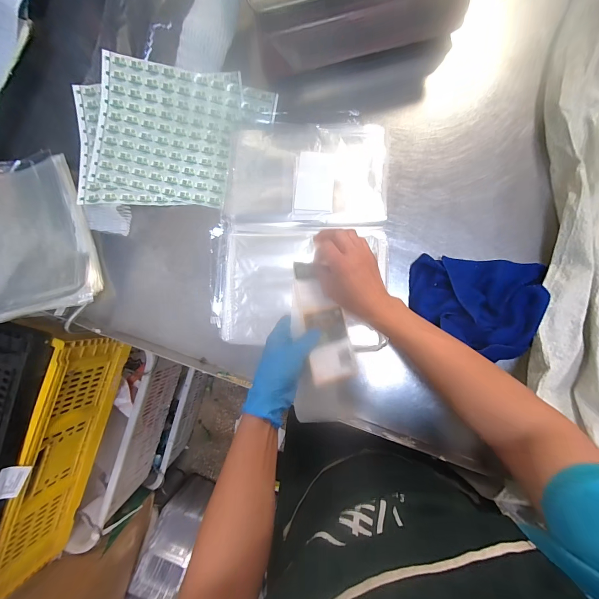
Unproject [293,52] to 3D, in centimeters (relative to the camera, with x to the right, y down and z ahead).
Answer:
(-0.9, -39.6, 47.2)

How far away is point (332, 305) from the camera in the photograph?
1.411ft

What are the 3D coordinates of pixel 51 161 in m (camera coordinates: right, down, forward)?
(-0.431, -0.239, 0.511)

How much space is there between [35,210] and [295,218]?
460mm

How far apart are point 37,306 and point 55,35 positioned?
0.531m

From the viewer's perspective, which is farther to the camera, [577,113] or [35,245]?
[35,245]

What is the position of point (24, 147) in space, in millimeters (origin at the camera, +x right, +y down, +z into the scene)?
(-505, -278, 540)

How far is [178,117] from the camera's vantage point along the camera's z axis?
50.3 cm

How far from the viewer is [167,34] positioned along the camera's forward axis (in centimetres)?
50.4

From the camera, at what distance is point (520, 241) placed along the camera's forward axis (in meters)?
0.460

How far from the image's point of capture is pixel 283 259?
1.591ft

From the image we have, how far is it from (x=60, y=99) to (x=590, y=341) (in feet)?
3.224

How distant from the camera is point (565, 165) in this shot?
425mm

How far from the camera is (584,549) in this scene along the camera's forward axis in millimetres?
199

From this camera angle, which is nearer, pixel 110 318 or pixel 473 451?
pixel 473 451

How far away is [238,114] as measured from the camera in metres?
0.504

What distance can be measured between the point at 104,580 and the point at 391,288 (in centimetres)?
110.0

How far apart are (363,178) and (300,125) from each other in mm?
154

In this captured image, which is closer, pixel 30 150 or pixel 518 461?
pixel 518 461

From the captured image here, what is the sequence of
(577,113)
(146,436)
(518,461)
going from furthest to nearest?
(146,436), (577,113), (518,461)

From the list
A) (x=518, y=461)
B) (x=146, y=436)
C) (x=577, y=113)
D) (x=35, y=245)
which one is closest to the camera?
(x=518, y=461)

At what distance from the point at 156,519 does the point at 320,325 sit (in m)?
1.091

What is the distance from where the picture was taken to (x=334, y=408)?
431 millimetres
